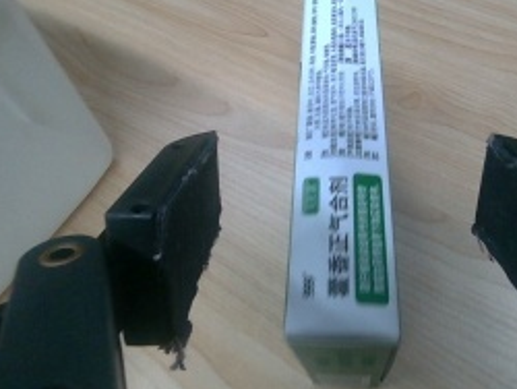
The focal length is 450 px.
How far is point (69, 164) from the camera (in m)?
0.210
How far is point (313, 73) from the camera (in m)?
0.149
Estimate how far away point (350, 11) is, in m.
0.164
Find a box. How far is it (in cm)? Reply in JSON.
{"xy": [340, 309], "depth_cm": 10.7}
